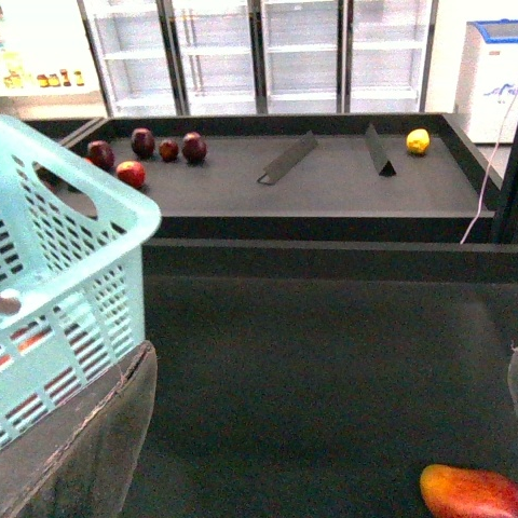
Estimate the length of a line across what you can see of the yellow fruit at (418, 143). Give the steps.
Physical span ≈ 8.1 cm
Opposite edges: (418, 128), (418, 155)
Span in the image = 155 - 128 = 27 px
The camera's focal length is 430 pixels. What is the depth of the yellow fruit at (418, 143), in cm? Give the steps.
Depth = focal length · physical span / span in the image = 430 · 8.1 / 27 = 129.0 cm
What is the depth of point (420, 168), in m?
1.200
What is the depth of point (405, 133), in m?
1.451
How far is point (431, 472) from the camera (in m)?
0.472
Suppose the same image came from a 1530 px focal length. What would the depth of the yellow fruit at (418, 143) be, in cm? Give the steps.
Depth = focal length · physical span / span in the image = 1530 · 8.1 / 27 = 459.0 cm
